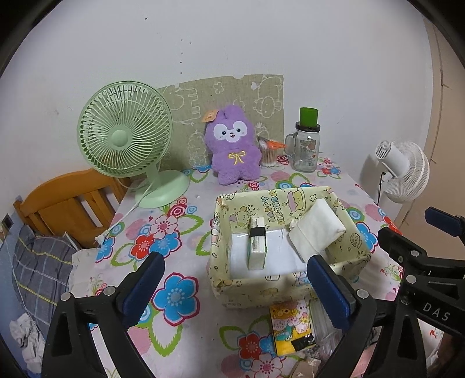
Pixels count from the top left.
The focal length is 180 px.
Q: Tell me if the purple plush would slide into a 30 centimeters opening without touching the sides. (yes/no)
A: yes
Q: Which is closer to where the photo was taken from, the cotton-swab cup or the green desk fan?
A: the green desk fan
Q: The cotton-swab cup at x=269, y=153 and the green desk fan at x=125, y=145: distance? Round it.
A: 38 centimeters
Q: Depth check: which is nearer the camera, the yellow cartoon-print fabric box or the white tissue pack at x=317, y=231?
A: the yellow cartoon-print fabric box
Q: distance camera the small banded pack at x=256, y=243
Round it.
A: 25 centimeters
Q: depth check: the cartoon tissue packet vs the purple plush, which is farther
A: the purple plush
